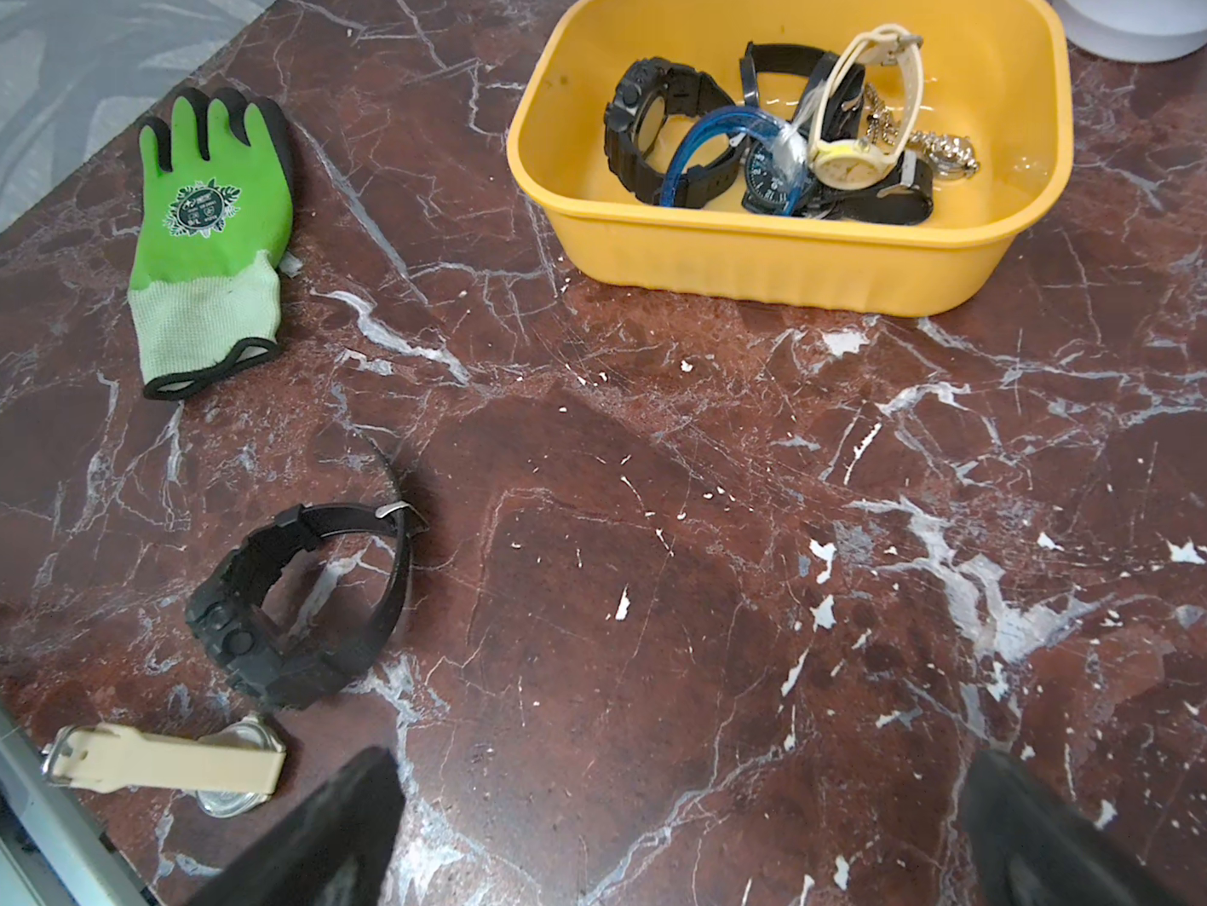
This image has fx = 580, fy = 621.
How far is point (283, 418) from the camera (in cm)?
30.7
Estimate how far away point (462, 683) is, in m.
0.240
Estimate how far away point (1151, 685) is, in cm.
21.0
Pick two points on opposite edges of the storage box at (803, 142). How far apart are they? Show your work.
Actual size ≈ 24.3 cm
Opposite edges: (508, 142), (1071, 142)
Size in pixels = 1071 - 508 = 563 px
